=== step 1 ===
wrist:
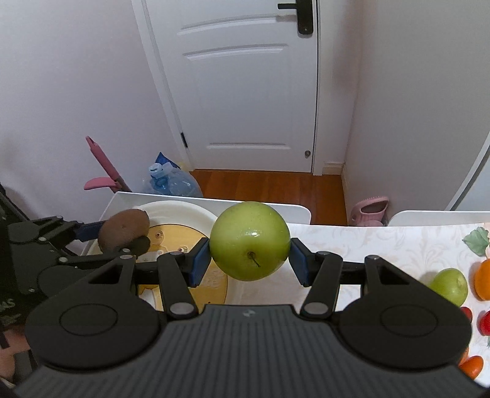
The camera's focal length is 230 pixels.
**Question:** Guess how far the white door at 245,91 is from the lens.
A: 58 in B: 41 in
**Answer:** B: 41 in

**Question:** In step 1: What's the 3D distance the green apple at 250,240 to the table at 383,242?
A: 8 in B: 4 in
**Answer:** A: 8 in

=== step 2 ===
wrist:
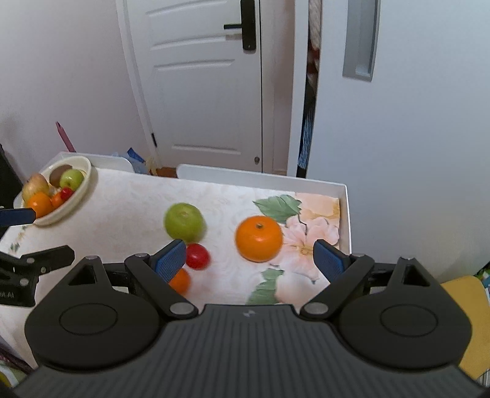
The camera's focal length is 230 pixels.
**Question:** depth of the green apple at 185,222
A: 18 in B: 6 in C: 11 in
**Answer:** C: 11 in

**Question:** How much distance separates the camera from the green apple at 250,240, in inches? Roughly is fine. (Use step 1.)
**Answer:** 5 in.

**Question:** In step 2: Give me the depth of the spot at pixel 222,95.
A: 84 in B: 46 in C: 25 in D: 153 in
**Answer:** B: 46 in

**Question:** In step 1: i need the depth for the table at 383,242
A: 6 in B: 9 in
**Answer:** B: 9 in

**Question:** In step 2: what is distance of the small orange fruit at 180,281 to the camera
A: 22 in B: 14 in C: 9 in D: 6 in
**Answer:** C: 9 in

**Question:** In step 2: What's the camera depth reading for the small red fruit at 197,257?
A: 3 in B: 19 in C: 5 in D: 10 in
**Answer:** D: 10 in

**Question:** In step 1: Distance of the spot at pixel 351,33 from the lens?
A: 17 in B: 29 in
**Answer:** B: 29 in

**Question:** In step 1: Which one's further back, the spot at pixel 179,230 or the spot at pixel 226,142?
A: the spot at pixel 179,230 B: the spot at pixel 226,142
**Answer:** B: the spot at pixel 226,142

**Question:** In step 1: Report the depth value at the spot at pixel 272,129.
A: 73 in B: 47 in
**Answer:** B: 47 in

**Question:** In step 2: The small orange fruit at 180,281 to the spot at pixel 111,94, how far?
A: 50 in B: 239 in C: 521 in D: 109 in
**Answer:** A: 50 in

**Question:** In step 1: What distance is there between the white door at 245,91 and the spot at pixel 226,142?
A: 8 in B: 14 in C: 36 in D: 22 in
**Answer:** B: 14 in

